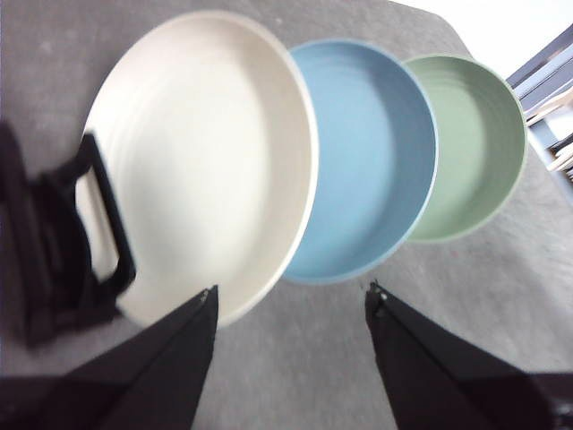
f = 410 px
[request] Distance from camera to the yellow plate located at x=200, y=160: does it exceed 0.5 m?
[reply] No
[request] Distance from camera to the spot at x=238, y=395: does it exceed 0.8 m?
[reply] No
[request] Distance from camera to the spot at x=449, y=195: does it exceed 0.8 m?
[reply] No
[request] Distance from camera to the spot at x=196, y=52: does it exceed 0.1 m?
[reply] Yes
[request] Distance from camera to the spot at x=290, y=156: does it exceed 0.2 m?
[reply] Yes
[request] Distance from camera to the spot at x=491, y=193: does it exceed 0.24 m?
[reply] Yes
